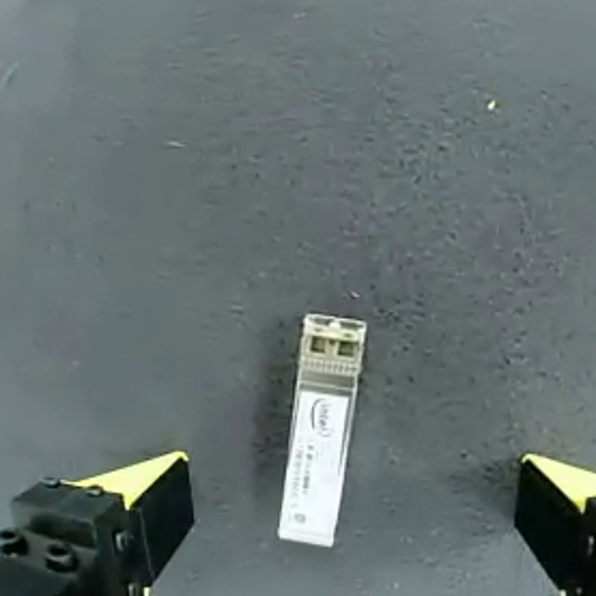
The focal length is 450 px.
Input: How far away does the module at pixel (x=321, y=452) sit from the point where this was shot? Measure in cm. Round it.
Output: Its depth is about 10 cm.
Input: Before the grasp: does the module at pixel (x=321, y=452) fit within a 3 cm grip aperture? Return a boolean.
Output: true
